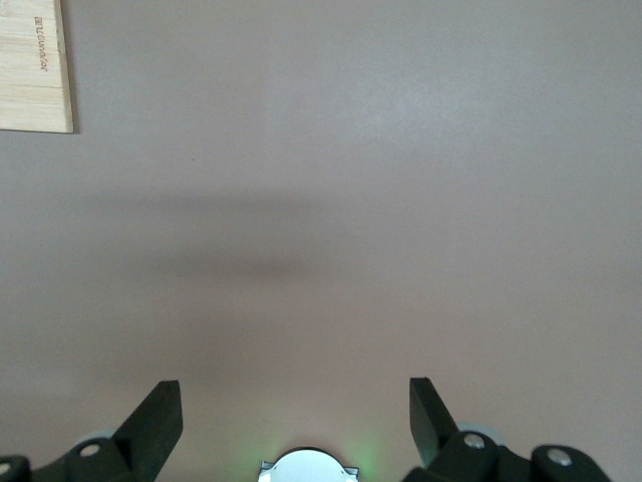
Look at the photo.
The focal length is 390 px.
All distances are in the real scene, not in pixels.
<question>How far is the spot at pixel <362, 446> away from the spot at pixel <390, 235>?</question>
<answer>about 404 mm</answer>
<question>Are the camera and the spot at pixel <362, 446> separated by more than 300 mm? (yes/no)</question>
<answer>yes</answer>
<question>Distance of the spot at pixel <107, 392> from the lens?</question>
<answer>about 704 mm</answer>
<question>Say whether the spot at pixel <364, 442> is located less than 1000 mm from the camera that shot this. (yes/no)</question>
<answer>yes</answer>
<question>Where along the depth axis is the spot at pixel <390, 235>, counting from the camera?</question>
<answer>about 619 mm</answer>
